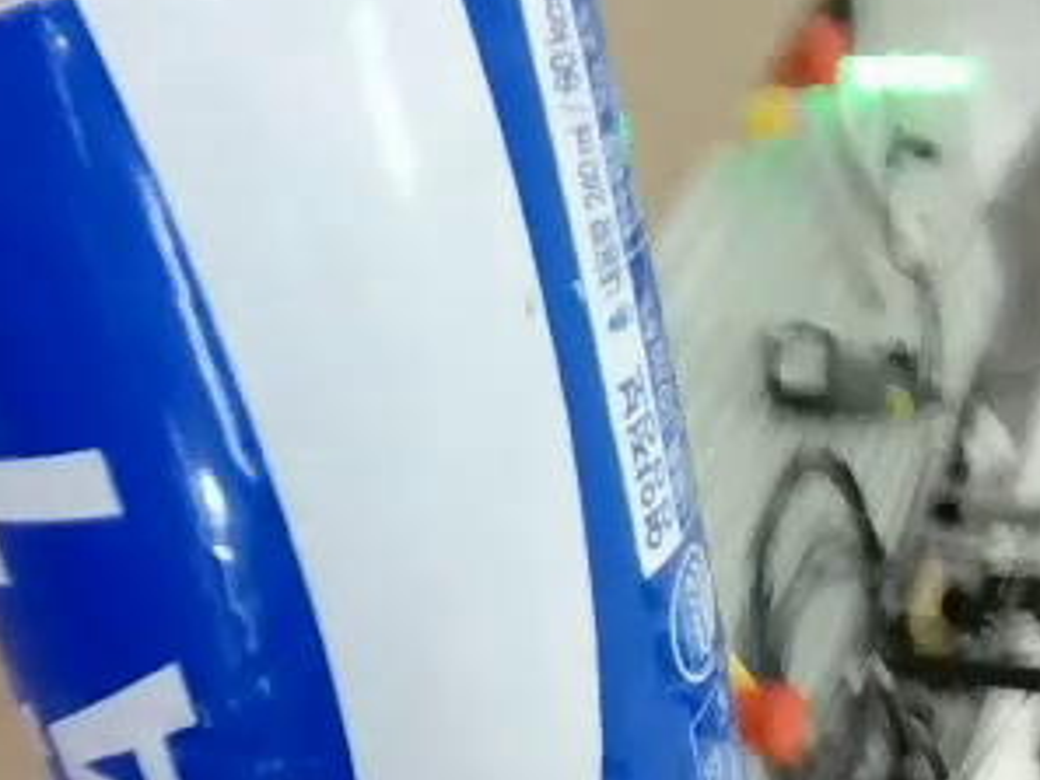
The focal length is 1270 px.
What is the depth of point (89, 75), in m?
0.07
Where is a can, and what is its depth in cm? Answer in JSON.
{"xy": [232, 169], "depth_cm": 7.1}
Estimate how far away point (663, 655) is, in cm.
8.8
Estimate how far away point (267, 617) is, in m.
0.08
